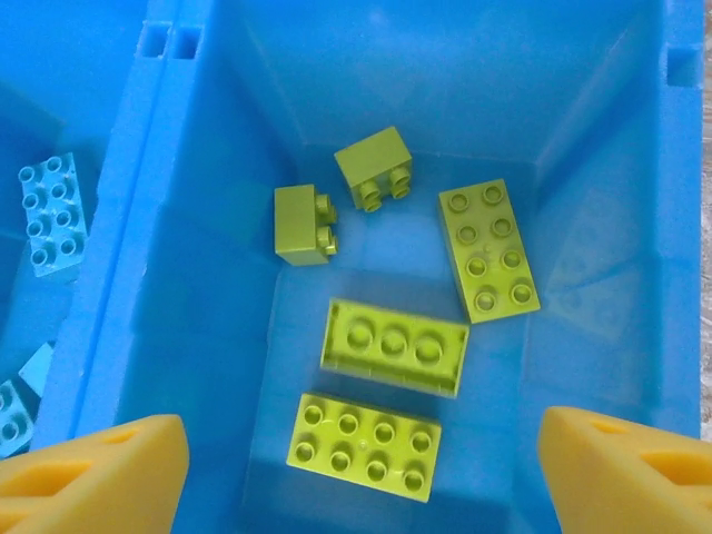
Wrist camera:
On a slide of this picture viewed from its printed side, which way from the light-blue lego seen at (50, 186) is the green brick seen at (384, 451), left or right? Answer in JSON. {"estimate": "right"}
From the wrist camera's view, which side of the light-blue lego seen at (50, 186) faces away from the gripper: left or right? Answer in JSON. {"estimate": "left"}
